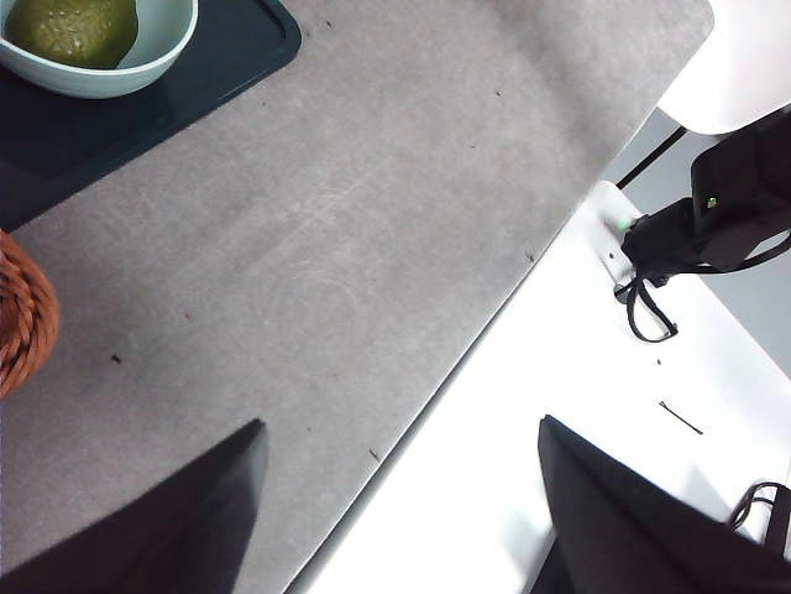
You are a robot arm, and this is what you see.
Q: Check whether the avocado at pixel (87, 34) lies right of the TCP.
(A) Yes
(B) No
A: (B)
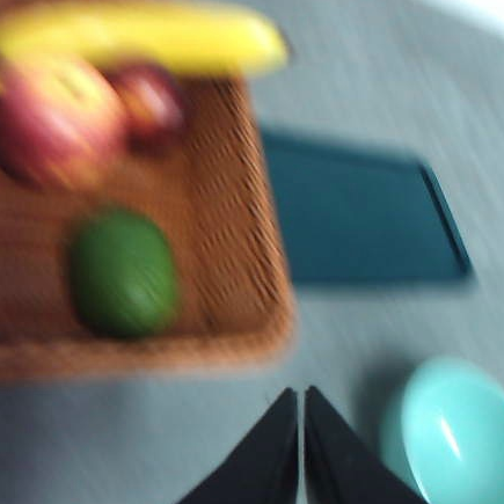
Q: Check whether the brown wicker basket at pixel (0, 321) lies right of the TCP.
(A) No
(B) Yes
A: (A)
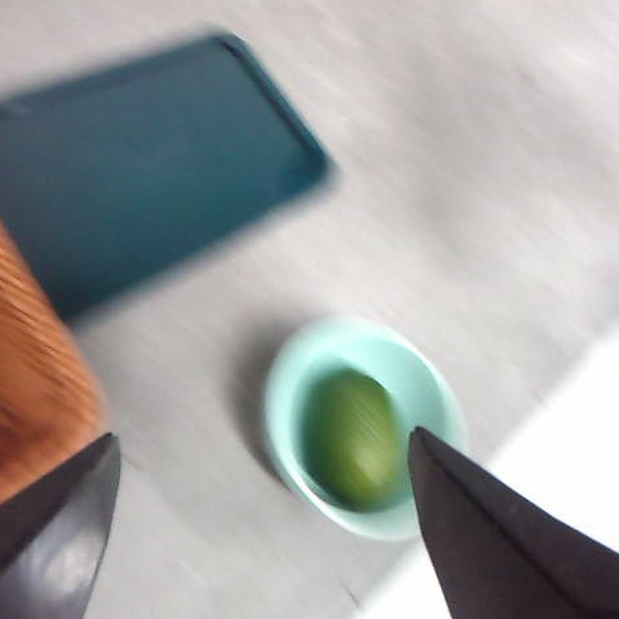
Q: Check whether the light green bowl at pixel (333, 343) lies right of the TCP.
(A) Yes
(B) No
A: (A)
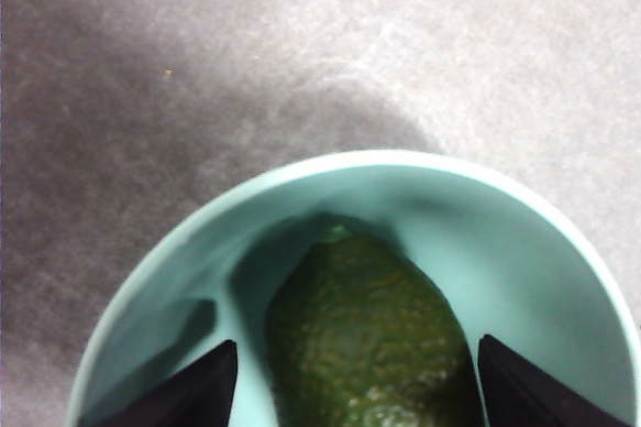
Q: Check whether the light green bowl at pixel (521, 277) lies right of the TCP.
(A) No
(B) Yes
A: (B)
